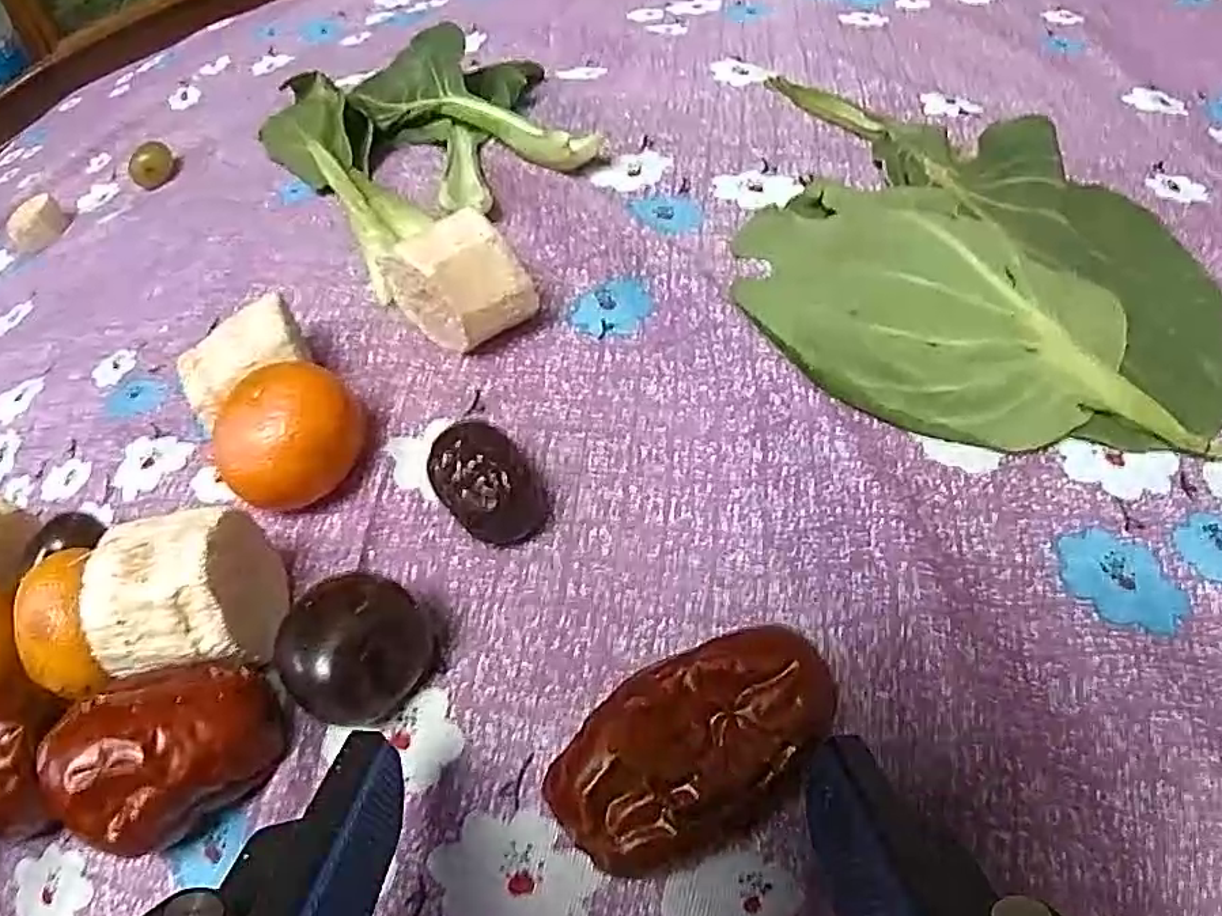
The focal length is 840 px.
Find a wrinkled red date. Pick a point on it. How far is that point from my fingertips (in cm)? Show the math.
Where the fingertips would meet: pixel (607, 760), depth ≈ 12.9 cm
Wrinkled red date: pixel (692, 744), depth ≈ 11.0 cm
Forward = object depth - fingertip depth = 11.0 - 12.9 = -1.9 cm
Right of the fingertips ≈ 1.1 cm
Down from the fingertips ≈ -0.8 cm
Total distance = √(forward² + right² + down²) = √((-1.9)² + 1.1² + (-0.8)²) = 2.3 cm
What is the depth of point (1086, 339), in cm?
15.7
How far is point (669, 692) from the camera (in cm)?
11.4
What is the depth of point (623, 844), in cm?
10.8
